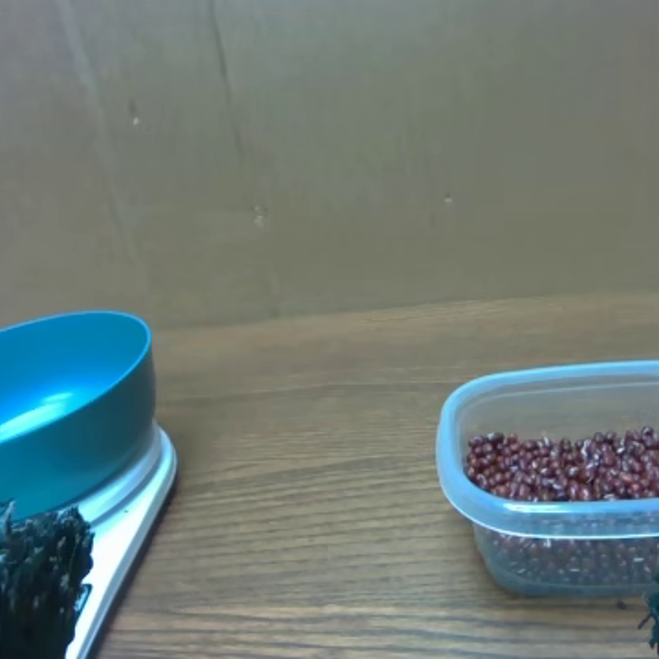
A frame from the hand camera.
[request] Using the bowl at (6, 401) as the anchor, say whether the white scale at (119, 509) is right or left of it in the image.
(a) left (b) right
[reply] b
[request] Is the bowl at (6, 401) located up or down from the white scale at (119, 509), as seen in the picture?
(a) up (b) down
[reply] a
